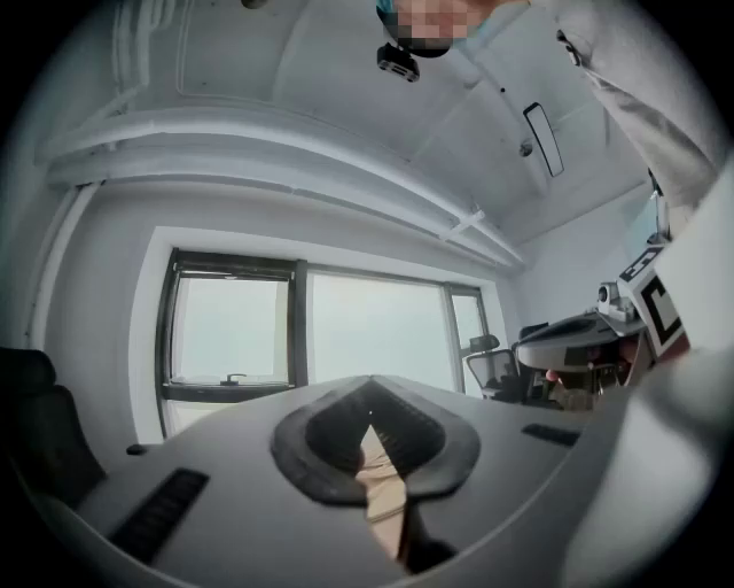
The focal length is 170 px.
Prompt: Can you tell me which is farther away, the point at <229, 373> or the point at <350, 152>?
Response: The point at <229, 373>, I'd say.

Prompt: Find the distance between the point at <373, 296> and the camera.
Response: It's about 155.0 cm away.

Prompt: I'd like the distance from the camera to the point at <382, 140>.
Response: Roughly 117.9 cm.

Prompt: Give the depth of the point at <337, 377> relative to the camera.
Response: Close to 118.1 cm.

Prompt: Looking at this photo, what's the depth of the point at <396, 230>?
Response: Around 141.2 cm.

Prompt: Compute the depth of the point at <349, 268> in camera coordinates.
Response: 140.4 cm from the camera.

